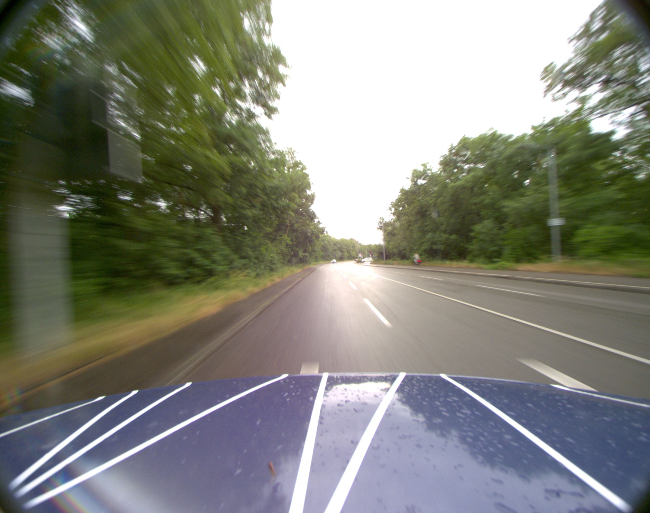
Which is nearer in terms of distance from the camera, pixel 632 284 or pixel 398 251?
pixel 632 284

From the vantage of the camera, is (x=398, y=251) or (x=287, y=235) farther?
(x=398, y=251)

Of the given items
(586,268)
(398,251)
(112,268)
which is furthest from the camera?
(398,251)

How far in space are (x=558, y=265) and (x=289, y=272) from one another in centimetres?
1801

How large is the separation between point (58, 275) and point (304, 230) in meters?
23.8

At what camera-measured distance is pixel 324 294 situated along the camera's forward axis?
10459 mm

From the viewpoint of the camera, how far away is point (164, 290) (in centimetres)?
808

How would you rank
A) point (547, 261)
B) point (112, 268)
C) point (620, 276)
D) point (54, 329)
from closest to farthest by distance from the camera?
point (54, 329), point (112, 268), point (620, 276), point (547, 261)

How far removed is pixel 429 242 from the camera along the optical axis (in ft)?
96.7

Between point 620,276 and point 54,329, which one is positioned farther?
point 620,276

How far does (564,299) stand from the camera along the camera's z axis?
298 inches

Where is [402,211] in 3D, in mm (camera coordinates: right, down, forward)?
(13815, -8683, 41284)

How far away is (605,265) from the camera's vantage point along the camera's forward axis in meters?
11.5

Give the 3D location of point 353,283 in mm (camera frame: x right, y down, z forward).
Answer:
(1721, 1536, 14403)

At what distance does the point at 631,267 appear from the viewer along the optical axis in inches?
440

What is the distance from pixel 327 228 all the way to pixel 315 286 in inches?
909

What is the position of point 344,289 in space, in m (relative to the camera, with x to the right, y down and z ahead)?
(0.97, 1.58, 11.95)

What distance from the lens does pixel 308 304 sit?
808 cm

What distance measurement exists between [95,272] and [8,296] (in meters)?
2.70

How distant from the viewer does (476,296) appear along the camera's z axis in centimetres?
857

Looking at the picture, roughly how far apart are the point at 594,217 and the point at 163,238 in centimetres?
2478

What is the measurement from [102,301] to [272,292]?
18.4 feet

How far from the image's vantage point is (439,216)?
29.8m
